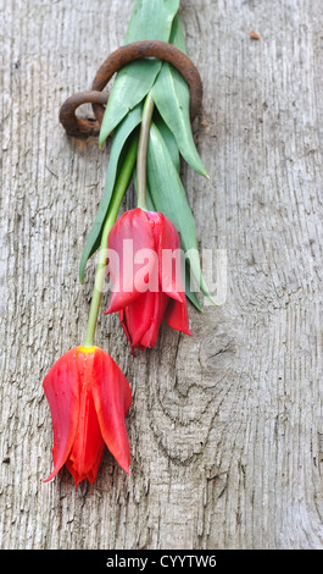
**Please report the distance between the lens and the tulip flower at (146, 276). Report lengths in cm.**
About 42.0cm

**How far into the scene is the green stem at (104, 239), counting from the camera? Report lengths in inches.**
About 17.8in

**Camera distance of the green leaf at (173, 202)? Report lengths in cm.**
About 46.1cm

